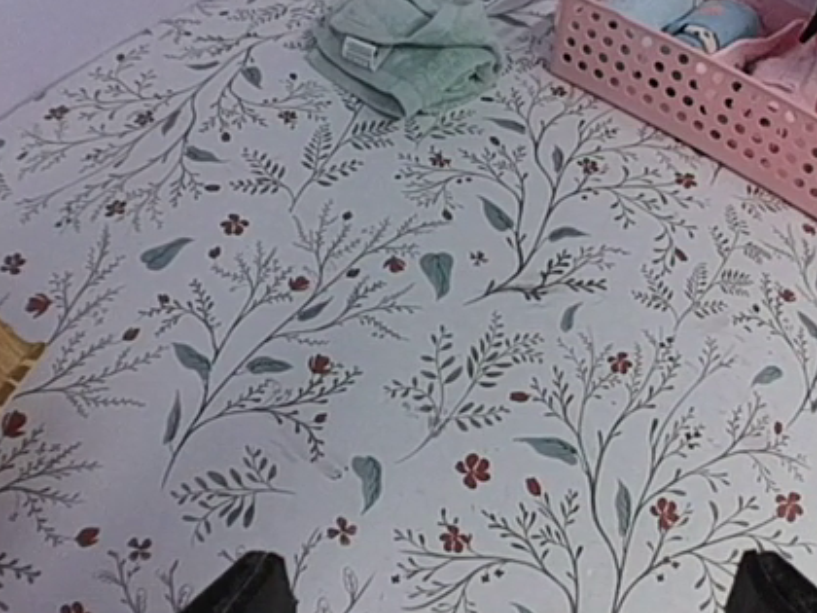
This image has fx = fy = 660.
- Which half of the photo should I crop off to keep the part of the basket at (816, 158), left or right?
= left
- Were the photo reflected across its horizontal midline, where would the basket at (816, 158) end up, right or left?
= right
